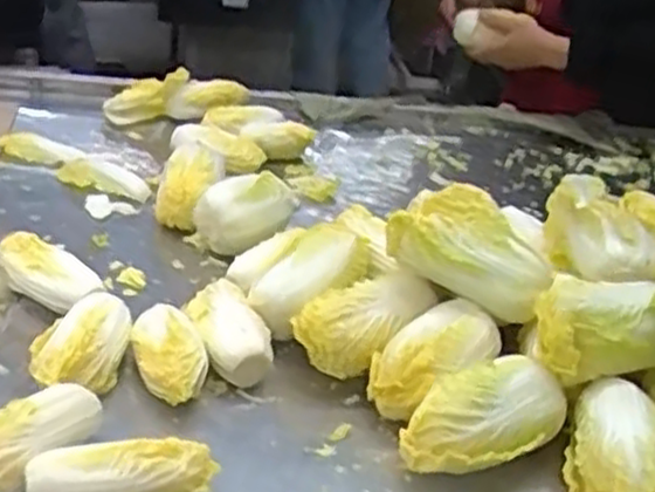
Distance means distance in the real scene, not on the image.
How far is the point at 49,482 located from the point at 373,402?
26.9 centimetres

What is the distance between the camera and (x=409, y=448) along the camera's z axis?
2.122 ft

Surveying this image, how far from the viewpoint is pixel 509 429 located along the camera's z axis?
64.2cm

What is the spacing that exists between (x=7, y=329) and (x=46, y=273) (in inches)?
2.52

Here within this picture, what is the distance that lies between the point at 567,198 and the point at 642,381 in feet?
0.716

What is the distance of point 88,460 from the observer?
0.573 meters

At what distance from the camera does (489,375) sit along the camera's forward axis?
67.3 cm

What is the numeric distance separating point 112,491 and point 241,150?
591 millimetres

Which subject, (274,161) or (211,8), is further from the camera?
(211,8)

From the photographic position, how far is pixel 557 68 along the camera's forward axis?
50.62 inches

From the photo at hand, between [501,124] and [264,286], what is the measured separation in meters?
0.633

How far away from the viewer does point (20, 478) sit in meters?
0.575

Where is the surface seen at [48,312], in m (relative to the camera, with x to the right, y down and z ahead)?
(-0.250, 0.059, 0.779)

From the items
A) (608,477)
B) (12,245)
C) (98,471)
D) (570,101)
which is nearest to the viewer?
(98,471)

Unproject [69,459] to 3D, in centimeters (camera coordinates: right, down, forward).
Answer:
(-16.8, 13.9, 56.8)

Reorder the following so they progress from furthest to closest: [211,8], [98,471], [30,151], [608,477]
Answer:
[211,8]
[30,151]
[608,477]
[98,471]

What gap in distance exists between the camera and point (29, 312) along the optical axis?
793mm

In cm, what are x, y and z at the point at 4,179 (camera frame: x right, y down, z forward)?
(-36.9, -7.5, 99.2)

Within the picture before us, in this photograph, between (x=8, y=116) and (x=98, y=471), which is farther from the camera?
(x=8, y=116)

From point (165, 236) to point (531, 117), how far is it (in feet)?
2.061

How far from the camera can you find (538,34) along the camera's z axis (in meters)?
1.251

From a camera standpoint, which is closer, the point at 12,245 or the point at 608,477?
the point at 608,477

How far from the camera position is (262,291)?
813mm
